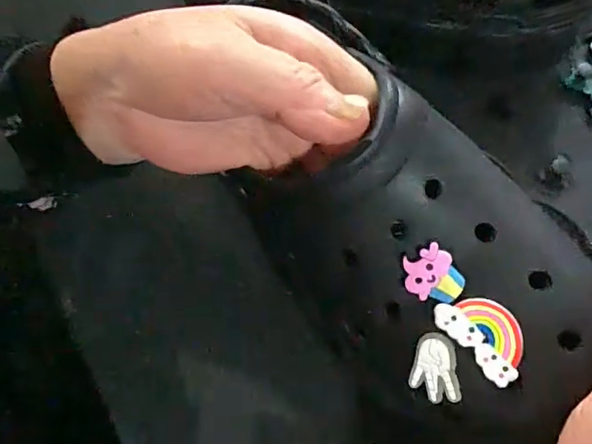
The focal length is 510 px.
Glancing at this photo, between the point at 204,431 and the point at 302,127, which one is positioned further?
the point at 204,431

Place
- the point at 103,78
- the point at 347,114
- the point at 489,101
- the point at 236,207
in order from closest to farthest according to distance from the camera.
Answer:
the point at 347,114, the point at 103,78, the point at 236,207, the point at 489,101

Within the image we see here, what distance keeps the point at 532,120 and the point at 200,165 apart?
0.218 m

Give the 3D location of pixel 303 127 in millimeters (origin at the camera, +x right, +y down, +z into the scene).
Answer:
(2, -32, 171)

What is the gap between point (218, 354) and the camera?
0.274m

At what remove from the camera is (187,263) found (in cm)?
26.8

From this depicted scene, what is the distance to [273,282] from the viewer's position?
268 mm

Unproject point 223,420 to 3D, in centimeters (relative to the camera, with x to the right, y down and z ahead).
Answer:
(-3.9, 10.5, 26.8)

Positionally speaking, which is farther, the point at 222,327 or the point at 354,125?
the point at 222,327

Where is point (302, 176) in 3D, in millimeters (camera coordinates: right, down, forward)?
(3, -20, 229)

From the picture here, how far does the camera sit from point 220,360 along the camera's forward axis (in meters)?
0.274

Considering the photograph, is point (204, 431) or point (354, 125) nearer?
point (354, 125)

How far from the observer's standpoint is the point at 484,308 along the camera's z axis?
19.0 cm

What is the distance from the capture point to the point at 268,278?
0.267 m

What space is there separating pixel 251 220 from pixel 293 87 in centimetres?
10.2

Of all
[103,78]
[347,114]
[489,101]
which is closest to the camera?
[347,114]

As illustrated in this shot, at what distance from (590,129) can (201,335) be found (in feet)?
0.918

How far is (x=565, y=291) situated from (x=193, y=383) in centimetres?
18.7

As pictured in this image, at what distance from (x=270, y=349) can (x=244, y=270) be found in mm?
46

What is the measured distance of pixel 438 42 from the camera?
30.6 centimetres

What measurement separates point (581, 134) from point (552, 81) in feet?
0.129

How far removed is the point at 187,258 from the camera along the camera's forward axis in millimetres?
267

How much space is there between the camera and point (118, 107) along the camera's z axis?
198 millimetres
